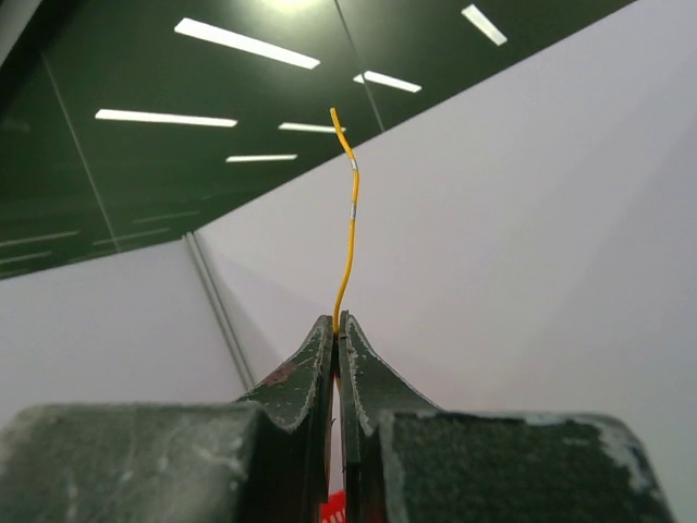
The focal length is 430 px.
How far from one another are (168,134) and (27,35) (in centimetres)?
98.4

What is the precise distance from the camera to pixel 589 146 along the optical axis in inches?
25.23

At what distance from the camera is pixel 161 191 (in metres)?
1.681

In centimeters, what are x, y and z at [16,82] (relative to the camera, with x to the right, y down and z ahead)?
(-158.8, -87.6, 202.2)

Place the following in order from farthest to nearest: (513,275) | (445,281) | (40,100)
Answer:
(40,100), (445,281), (513,275)

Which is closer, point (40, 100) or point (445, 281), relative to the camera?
point (445, 281)

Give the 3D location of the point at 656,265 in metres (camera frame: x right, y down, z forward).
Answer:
(0.460, 0.000, 0.631)

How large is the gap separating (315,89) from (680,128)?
929mm

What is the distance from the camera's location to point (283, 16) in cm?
124.4

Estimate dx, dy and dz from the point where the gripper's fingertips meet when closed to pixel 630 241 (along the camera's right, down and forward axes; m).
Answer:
(0.431, -0.056, 0.492)

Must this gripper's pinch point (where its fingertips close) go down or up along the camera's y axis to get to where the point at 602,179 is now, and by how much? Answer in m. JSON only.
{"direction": "up", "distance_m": 0.150}

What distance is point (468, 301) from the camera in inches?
31.44

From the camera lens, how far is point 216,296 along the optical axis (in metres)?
1.124

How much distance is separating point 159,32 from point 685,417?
180.8 centimetres

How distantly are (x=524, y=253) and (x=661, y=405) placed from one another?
1.046ft

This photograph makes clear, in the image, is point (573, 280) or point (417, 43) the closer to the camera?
point (573, 280)

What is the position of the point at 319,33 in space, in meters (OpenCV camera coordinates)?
(-0.081, -0.656, 1.199)

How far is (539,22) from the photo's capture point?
0.921 m

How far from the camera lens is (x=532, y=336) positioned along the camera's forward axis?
752mm

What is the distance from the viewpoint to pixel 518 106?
0.679 meters

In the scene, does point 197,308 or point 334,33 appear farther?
point 334,33

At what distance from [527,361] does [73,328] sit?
881mm

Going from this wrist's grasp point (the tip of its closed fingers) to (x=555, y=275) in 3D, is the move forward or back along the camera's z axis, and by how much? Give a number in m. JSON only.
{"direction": "forward", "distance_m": 0.559}

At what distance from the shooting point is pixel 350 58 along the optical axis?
46.04 inches

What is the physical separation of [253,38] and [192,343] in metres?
0.938

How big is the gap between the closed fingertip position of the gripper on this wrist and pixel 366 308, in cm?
77.9

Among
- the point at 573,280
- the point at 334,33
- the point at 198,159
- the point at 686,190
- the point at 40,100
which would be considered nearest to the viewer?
the point at 686,190
